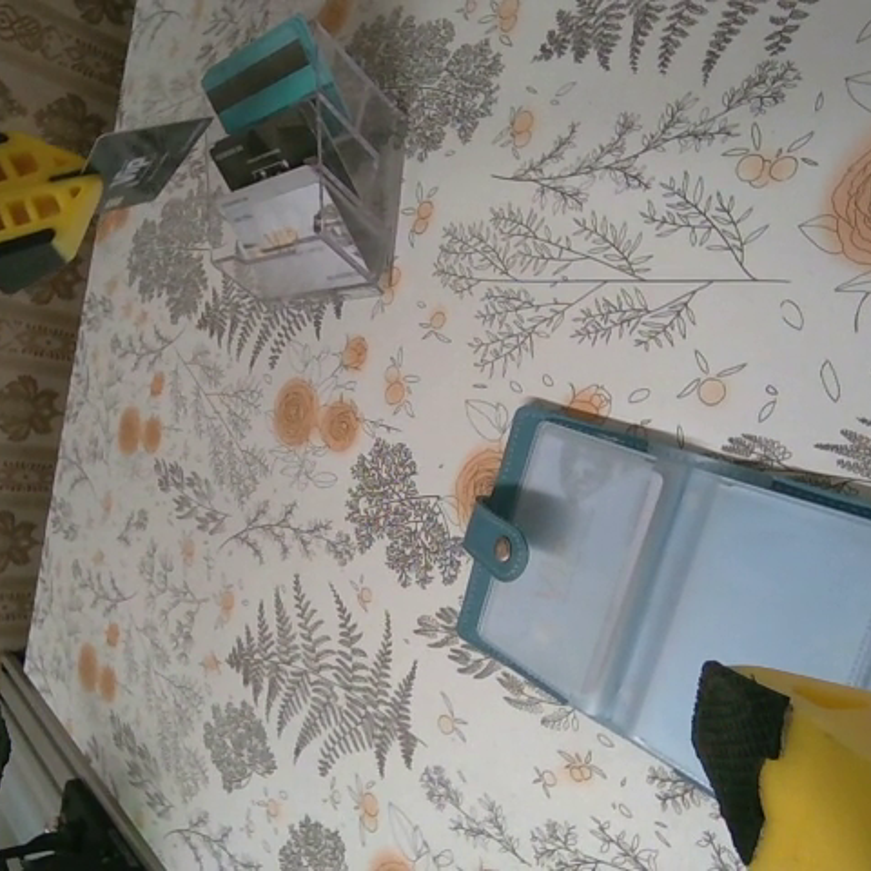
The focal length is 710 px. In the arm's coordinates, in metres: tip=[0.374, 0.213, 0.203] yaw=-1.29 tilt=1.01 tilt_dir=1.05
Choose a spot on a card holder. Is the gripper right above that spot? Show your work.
Card holder: pixel (701, 581)
Where the gripper would land: (790, 633)
Gap right in the image ≈ -0.025 m
Gap up in the image ≈ 0.015 m
Image right, in the arm's axes = (cos(yaw), sin(yaw)) = (cos(-1.29), sin(-1.29)) = (0.277, -0.961)
Image up, in the arm's axes = (-sin(yaw), cos(yaw)) = (0.961, 0.277)
Move = gap right · image right + gap up · image up = -0.025 · (0.277, -0.961) + 0.015 · (0.961, 0.277) = (0.007, 0.028) m
Goal = tip + move = (0.374, 0.213) + (0.007, 0.028) = (0.381, 0.241) m
Length of the move = √(0.007² + 0.028²) = 0.029 m
Lined up (within 0.02 m)? 0.029 ≥ 0.02, so no
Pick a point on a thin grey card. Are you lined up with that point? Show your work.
Thin grey card: pixel (144, 162)
Where the gripper would land: (790, 633)
Gap right in the image ≈ -0.193 m
Gap up in the image ≈ 0.204 m
Image right, in the arm's axes = (cos(yaw), sin(yaw)) = (cos(-1.29), sin(-1.29)) = (0.277, -0.961)
Image up, in the arm's axes = (-sin(yaw), cos(yaw)) = (0.961, 0.277)
Move = gap right · image right + gap up · image up = -0.193 · (0.277, -0.961) + 0.204 · (0.961, 0.277) = (0.143, 0.242) m
Goal = tip + move = (0.374, 0.213) + (0.143, 0.242) = (0.517, 0.455) m
Length of the move = √(0.143² + 0.242²) = 0.281 m
Lined up (within 0.02 m)? 0.281 ≥ 0.02, so no
